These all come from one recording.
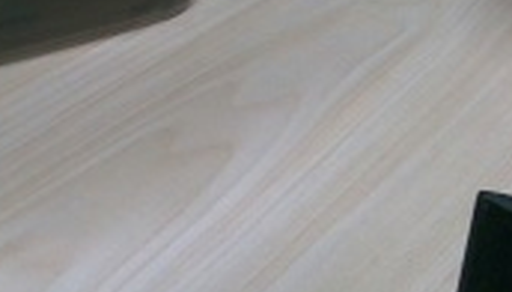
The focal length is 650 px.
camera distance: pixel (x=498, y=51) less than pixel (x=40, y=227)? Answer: No.
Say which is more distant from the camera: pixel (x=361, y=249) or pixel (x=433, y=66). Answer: pixel (x=433, y=66)
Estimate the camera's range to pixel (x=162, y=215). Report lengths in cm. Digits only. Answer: 21.9
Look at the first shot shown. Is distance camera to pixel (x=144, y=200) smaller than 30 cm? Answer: Yes.
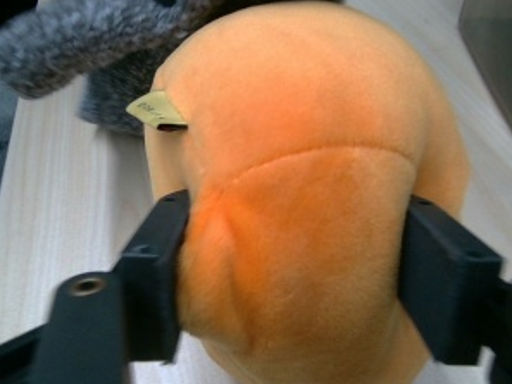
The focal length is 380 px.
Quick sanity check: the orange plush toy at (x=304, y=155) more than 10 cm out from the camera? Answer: No.
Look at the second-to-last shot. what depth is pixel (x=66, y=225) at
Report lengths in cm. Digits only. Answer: 21.0
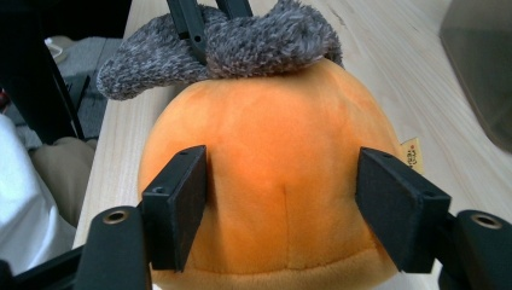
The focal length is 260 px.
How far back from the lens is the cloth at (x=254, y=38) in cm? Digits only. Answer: 11.4
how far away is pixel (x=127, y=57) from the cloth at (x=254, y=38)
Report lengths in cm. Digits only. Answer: 8.6
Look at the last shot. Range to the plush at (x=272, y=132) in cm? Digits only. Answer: 9.0
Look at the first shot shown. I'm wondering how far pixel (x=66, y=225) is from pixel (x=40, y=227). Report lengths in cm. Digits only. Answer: 0.9
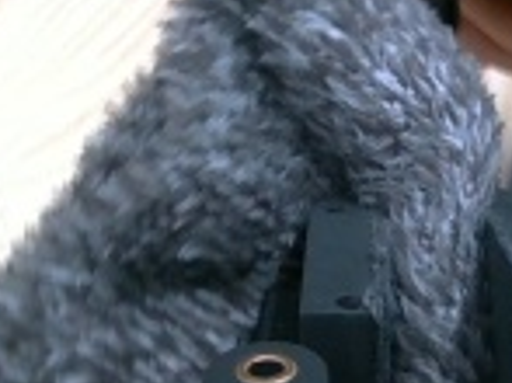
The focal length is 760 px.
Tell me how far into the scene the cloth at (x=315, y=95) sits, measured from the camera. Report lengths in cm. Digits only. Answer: 9.2
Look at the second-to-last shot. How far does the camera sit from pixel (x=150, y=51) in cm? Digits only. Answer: 15.1
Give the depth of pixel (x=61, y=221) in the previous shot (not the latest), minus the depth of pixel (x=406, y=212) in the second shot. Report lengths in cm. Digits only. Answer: 16.5
